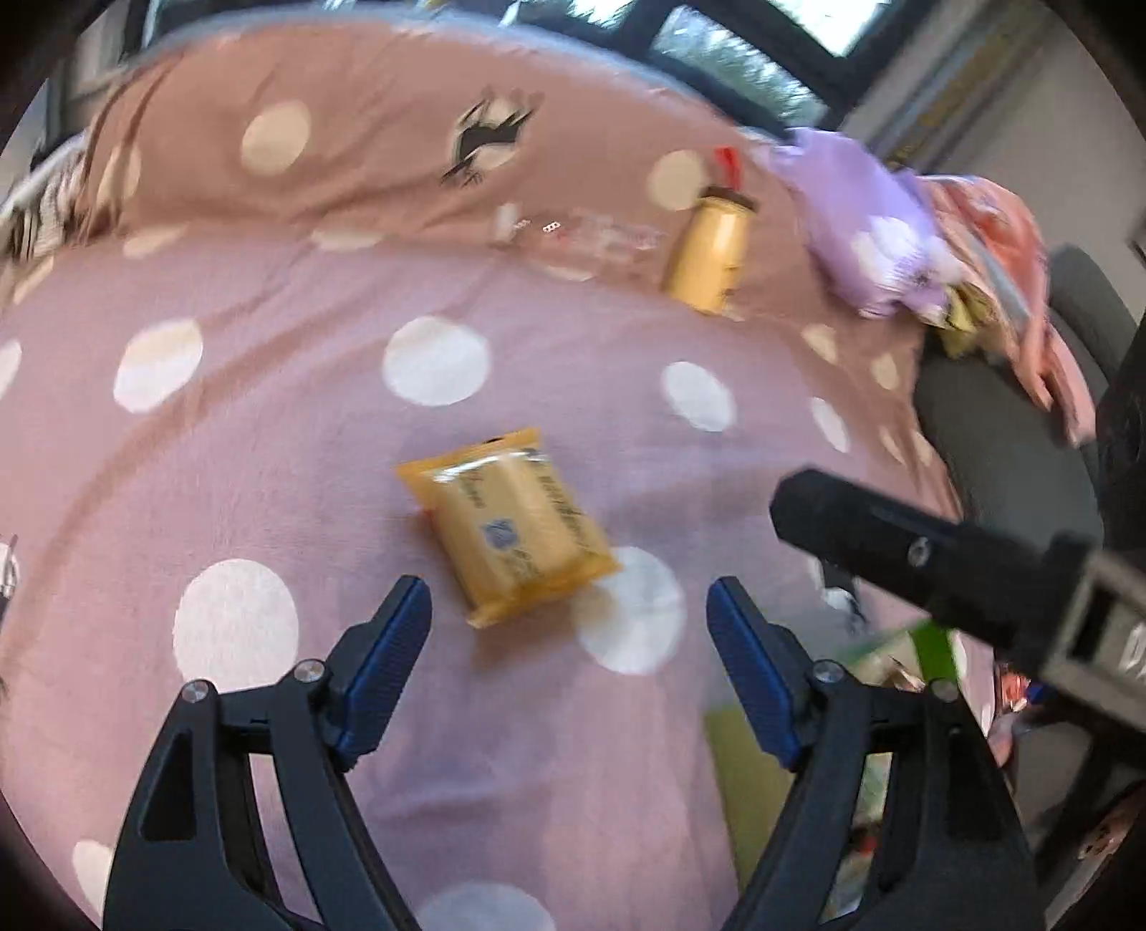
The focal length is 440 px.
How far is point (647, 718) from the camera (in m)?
0.198
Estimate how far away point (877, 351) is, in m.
0.588
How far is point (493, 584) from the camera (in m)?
0.184
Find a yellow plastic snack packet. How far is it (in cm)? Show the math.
Pixel: (519, 544)
Edges: (473, 445), (547, 600)
Apparent span = √((547 - 473)² + (600 - 445)²) = 172 px
Actual span ≈ 8.3 cm
Distance = focal length · actual span / apparent span = 440 · 8.3 / 172 = 21.2 cm
